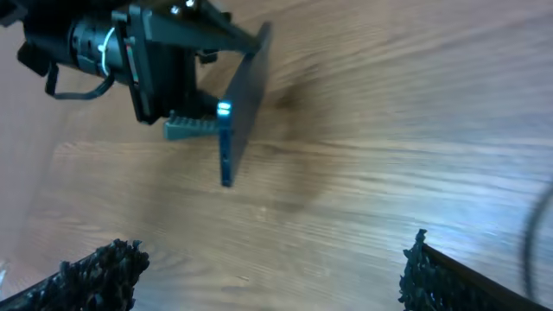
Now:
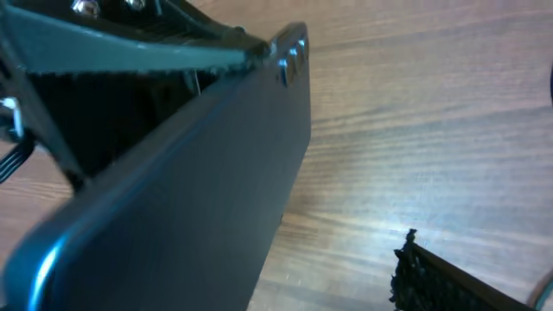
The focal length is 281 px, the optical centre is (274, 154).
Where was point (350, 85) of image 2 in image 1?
[367, 20]
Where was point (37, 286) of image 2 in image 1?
moved
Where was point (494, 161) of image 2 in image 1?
[514, 70]
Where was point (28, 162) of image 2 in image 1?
[104, 128]
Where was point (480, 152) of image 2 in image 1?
[499, 64]
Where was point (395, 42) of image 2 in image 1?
out of view
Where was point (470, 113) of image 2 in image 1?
[491, 27]
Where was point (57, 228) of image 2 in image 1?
on the gripper
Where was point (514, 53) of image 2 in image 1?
out of view
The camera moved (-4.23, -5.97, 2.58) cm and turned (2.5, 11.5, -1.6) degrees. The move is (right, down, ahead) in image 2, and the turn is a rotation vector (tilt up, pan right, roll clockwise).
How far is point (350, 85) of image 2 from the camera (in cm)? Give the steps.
Same point in image 1: (367, 20)
Lens distortion: small
With the camera's turn undone = (367, 20) rotated by (-2.5, -11.5, 1.6) degrees = (310, 42)
Shift in y = 42 − 85 = -43 px
Pixels from centre = 42 − 154 = -112 px
Depth = (focal length × move down − pixels from centre × move ahead) / shift = (281 × (-5.97) − (-112) × 2.58) / (-43) = (-1677.57 − (-288.96)) / (-43) = -1388.61 / (-43) = 32.3 cm
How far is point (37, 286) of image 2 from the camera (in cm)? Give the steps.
Same point in image 1: it moved, so can't triangulate
Depth by eye ≈ 3.4 cm
